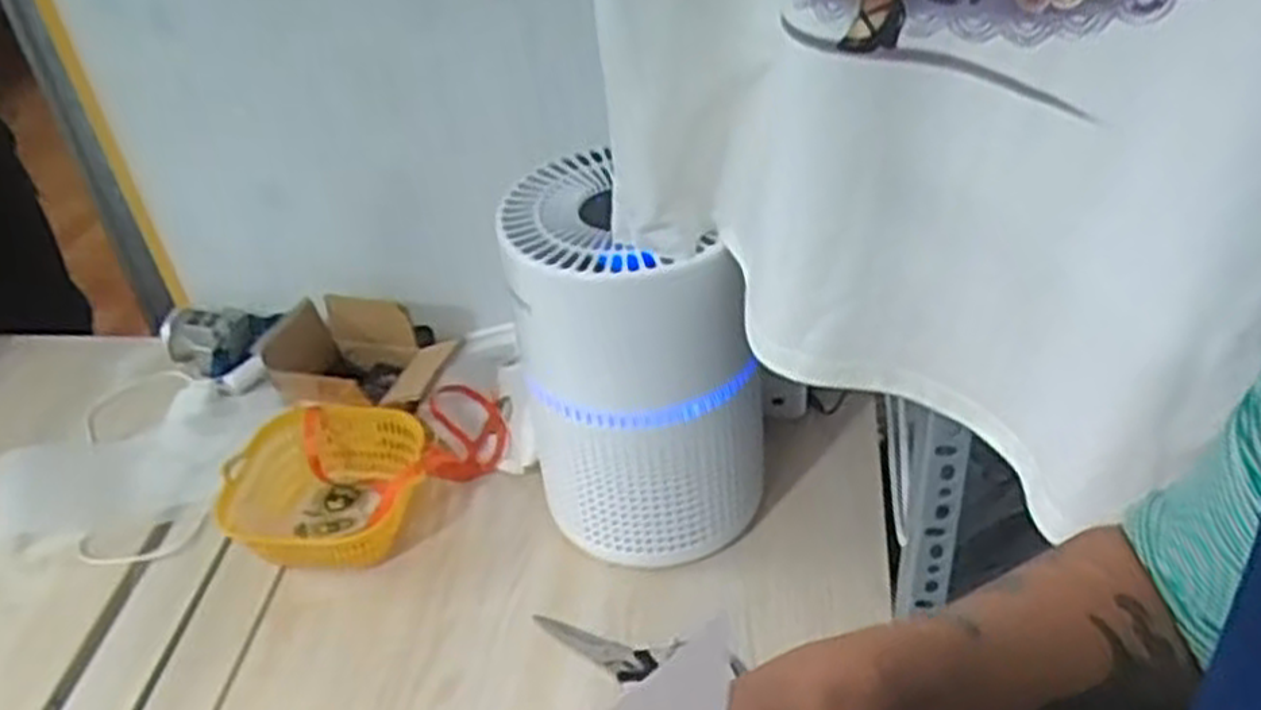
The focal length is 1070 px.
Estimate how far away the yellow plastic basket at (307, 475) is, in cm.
97.0
